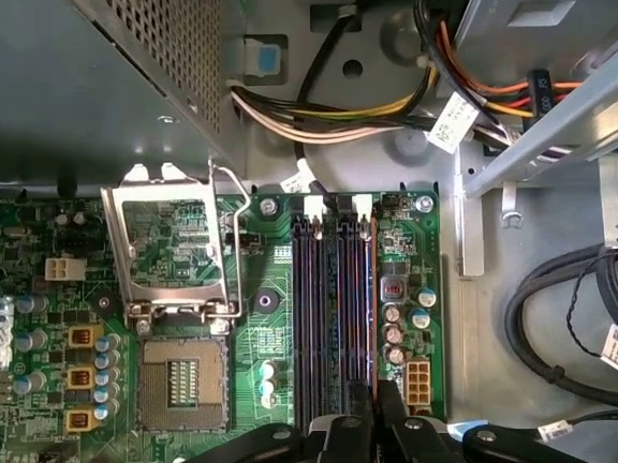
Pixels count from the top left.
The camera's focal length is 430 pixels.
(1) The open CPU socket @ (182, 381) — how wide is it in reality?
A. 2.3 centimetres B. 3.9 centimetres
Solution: B. 3.9 centimetres
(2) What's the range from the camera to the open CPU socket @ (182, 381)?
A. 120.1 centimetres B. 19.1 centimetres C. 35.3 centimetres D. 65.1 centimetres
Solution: B. 19.1 centimetres
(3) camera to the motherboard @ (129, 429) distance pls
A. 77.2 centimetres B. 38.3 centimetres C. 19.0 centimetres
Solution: C. 19.0 centimetres
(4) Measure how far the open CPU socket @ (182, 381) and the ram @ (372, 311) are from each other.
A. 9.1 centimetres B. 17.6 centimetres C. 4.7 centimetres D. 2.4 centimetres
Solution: A. 9.1 centimetres
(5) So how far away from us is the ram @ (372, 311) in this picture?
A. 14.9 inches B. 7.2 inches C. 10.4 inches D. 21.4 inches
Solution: B. 7.2 inches
